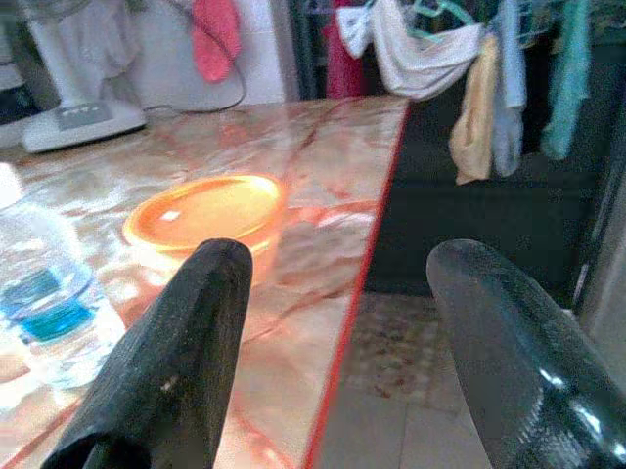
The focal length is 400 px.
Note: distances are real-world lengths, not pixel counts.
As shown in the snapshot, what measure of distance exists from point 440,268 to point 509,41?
30.01 inches

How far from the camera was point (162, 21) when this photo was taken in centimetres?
96.9

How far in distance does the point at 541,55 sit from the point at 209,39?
730 mm

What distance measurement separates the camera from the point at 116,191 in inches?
21.09

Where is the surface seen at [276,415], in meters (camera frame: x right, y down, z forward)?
(-0.021, 0.096, 0.211)

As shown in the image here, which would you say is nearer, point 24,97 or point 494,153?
point 494,153

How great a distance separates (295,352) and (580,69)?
914mm

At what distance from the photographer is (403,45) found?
0.781 meters

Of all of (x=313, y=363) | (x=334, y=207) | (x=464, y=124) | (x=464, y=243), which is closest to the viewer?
(x=464, y=243)

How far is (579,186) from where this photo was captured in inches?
39.21

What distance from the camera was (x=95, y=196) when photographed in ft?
1.749

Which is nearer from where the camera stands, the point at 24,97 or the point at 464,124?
the point at 464,124

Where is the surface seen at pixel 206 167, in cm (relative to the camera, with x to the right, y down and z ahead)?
(-15.5, -9.4, 57.1)

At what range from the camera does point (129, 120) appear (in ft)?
2.674

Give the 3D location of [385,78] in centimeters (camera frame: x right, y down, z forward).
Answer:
(14.6, -32.2, 83.0)

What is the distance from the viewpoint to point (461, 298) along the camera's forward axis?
3.47 inches

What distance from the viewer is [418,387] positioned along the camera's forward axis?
3.388 feet

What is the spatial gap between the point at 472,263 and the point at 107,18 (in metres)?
1.148

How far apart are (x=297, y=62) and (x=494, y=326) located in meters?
1.064

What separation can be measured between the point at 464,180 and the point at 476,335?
0.821 m

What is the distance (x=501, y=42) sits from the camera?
2.332 feet

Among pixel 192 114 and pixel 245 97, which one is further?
pixel 245 97

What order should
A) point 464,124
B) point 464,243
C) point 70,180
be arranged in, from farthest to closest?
point 464,124, point 70,180, point 464,243
